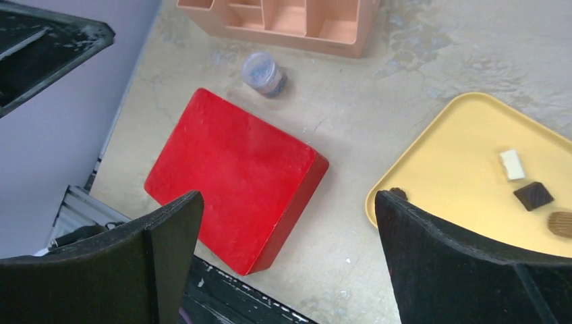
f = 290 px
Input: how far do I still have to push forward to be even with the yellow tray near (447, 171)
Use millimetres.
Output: 149mm
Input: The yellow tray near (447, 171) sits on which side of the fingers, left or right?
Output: Right
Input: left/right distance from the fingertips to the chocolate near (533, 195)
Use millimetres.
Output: Right 274mm
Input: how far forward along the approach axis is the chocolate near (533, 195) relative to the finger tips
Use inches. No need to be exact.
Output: 4in
